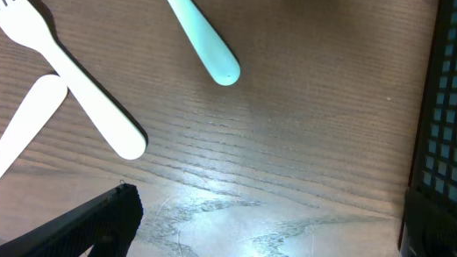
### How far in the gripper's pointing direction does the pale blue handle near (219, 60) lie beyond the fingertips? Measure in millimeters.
136

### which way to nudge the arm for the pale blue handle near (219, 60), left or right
left

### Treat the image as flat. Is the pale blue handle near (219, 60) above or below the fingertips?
above

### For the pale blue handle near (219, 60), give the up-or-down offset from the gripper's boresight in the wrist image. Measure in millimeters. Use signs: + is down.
-3

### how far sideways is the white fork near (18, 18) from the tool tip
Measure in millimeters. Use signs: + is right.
-178

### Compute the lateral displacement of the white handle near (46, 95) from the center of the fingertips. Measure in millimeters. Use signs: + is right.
-165

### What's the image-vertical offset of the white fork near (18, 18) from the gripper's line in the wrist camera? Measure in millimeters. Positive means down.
-36

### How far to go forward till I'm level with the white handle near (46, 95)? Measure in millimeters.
117

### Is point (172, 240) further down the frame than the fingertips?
yes

